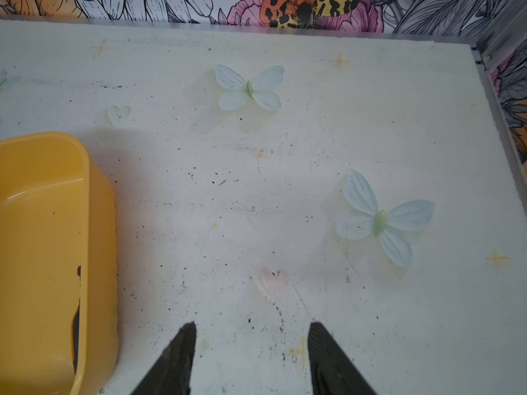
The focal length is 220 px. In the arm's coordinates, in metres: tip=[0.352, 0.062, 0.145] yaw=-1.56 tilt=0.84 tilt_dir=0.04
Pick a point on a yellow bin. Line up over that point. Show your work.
Yellow bin: at (31, 281)
Going straight down, the gripper lands at: (255, 312)
Gap right in the image: about -0.241 m
Gap up in the image: about 0.029 m
Image right, in the arm's axes = (cos(yaw), sin(yaw)) = (cos(-1.56), sin(-1.56)) = (0.011, -1.000)
Image up, in the arm's axes = (-sin(yaw), cos(yaw)) = (1.000, 0.011)
Move = gap right * image right + gap up * image up = -0.241 * (0.011, -1.000) + 0.029 * (1.000, 0.011) = (0.026, 0.241) m
New position = tip + move = (0.352, 0.062) + (0.026, 0.241) = (0.378, 0.303) m
Distance to move = sqrt(0.026^2 + 0.241^2) = 0.242 m
Lined up already (within 0.02 m)? 0.242 >= 0.02, so no
